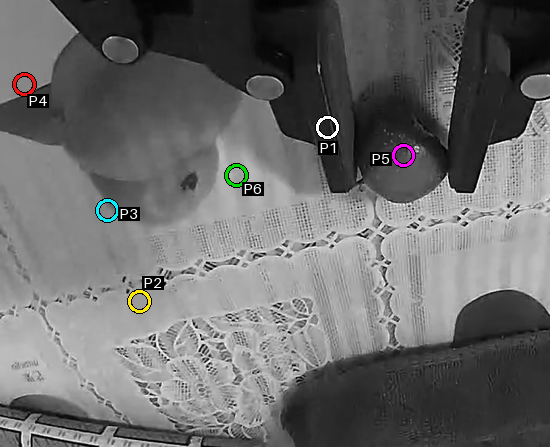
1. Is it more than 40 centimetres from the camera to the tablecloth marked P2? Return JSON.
{"result": false}
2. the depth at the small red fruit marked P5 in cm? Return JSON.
{"result_cm": 10.8}
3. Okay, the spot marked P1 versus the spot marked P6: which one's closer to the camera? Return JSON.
{"result": "spot marked P1"}
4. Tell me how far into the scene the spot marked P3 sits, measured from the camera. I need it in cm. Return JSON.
{"result_cm": 14.2}
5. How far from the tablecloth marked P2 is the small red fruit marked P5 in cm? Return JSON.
{"result_cm": 10.0}
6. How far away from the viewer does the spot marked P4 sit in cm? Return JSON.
{"result_cm": 11.8}
